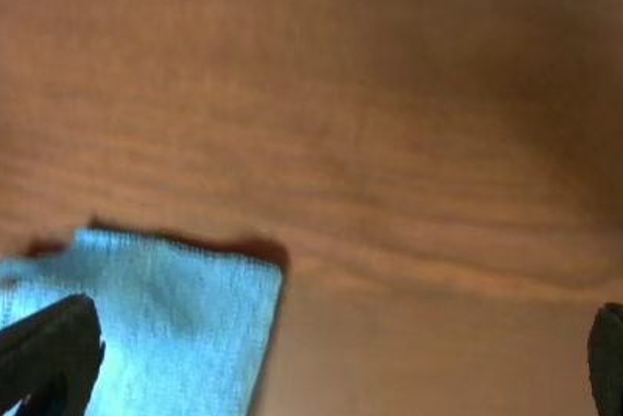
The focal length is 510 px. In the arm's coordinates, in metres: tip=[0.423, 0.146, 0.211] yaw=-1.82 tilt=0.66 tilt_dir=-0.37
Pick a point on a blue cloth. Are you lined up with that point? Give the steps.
Blue cloth: at (186, 298)
Spot straight below the gripper: (307, 291)
Error right in the image ≈ -0.066 m
Error up in the image ≈ -0.002 m
Image right, in the arm's axes = (cos(yaw), sin(yaw)) = (cos(-1.82), sin(-1.82)) = (-0.247, -0.969)
Image up, in the arm's axes = (-sin(yaw), cos(yaw)) = (0.969, -0.247)
Move = error right · image right + error up · image up = -0.066 · (-0.247, -0.969) + (-0.002) · (0.969, -0.247) = (0.014, 0.064) m
Goal = tip + move = (0.423, 0.146) + (0.014, 0.064) = (0.437, 0.210) m
Distance to move = √(0.014² + 0.064²) = 0.066 m
Lined up (within 0.02 m)? 0.066 ≥ 0.02, so no
